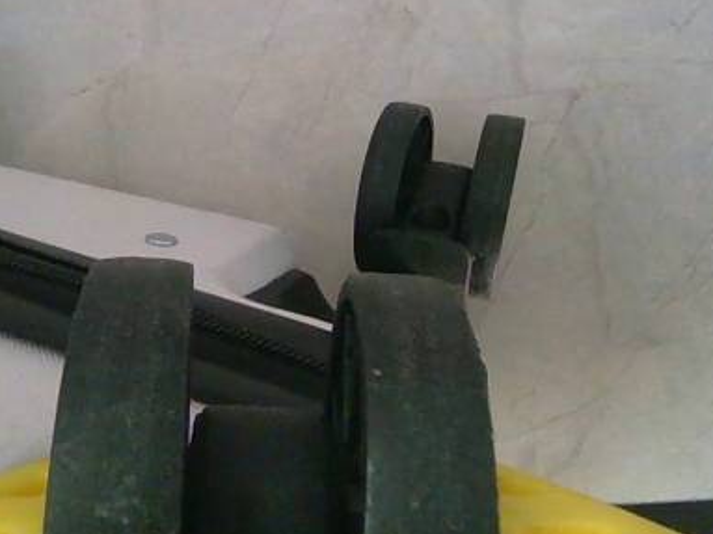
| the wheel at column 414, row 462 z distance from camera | 7 cm. |
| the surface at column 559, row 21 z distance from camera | 26 cm. |
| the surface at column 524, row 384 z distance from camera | 28 cm. |
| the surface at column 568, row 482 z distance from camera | 29 cm. |
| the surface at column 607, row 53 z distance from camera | 25 cm. |
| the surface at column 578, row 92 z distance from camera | 26 cm. |
